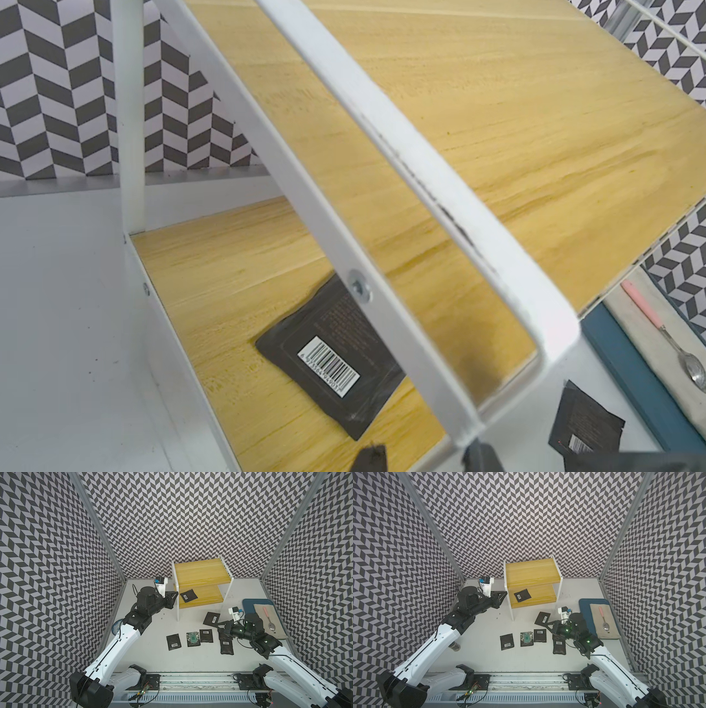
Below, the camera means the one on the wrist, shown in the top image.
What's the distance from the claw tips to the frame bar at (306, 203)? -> About 56 mm.
